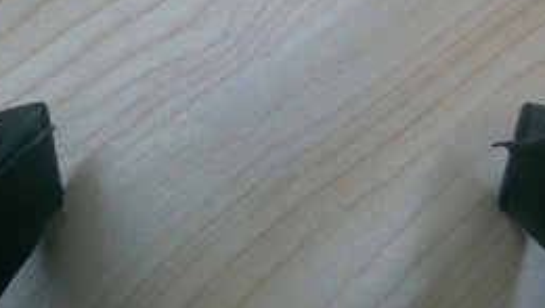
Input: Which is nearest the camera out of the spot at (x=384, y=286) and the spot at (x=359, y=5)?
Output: the spot at (x=384, y=286)
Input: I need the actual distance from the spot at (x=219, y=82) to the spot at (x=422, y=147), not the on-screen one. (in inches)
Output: 1.9 in
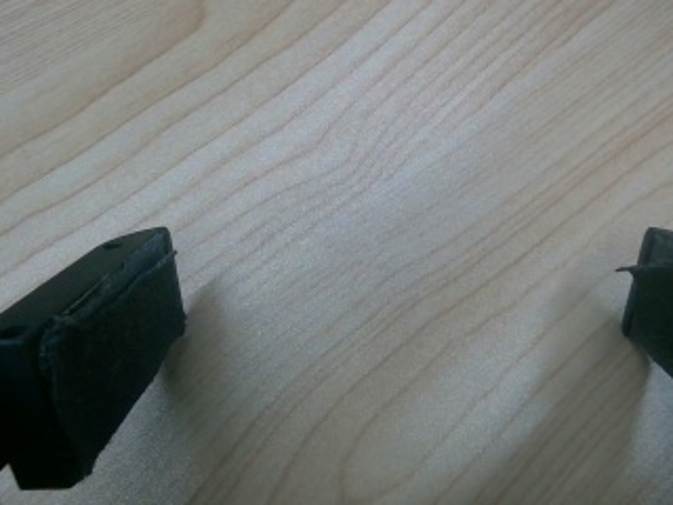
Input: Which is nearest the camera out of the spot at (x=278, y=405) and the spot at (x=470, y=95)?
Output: the spot at (x=278, y=405)
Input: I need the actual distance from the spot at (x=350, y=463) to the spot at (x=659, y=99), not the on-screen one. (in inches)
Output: 4.8 in
